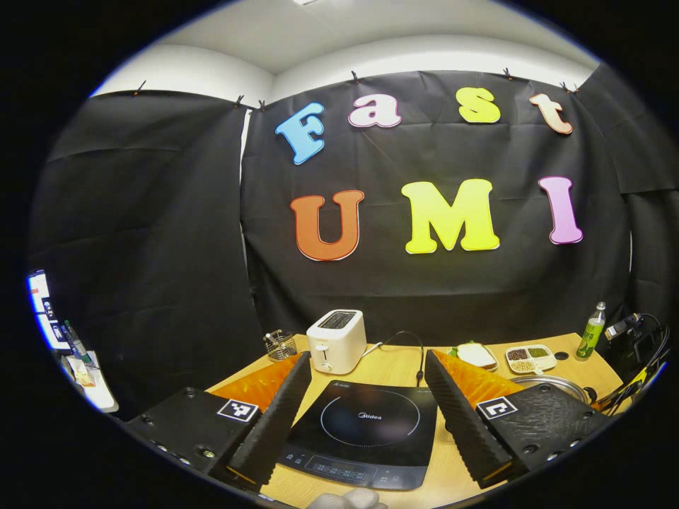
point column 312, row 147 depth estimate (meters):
0.841
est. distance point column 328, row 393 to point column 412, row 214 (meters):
0.663
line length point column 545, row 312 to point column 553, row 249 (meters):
0.273
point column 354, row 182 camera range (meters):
0.796
